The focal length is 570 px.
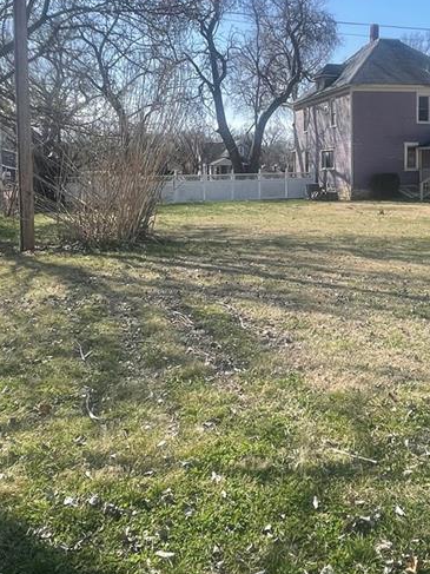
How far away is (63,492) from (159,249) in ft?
26.6

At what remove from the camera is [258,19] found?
34213 mm

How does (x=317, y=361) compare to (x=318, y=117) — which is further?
(x=318, y=117)

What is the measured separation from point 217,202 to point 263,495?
2709 centimetres

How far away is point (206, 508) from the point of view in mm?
2704

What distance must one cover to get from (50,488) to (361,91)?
2833 cm

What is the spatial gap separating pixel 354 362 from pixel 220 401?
1.22 meters

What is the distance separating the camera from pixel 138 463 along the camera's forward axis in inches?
122

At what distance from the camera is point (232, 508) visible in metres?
2.69

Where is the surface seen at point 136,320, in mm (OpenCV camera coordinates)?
(-789, 320, 5942)

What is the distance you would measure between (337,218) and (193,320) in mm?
12870

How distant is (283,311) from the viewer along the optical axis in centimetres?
610

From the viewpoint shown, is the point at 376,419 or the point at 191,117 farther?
the point at 191,117

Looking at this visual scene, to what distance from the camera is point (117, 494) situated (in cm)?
284

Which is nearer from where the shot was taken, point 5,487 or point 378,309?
point 5,487

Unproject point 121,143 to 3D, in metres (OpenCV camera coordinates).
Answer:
(-1.69, -2.62, 10.38)

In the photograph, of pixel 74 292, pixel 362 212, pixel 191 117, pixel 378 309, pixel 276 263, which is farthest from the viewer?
pixel 362 212

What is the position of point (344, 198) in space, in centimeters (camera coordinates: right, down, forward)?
(677, -462, 2925)

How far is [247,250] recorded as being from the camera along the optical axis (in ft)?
35.1

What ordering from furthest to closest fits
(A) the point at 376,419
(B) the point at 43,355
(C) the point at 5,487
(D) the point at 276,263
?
(D) the point at 276,263 → (B) the point at 43,355 → (A) the point at 376,419 → (C) the point at 5,487

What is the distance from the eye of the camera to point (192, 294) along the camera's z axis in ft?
23.1

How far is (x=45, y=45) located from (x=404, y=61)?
920 inches

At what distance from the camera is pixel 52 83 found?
12741 mm
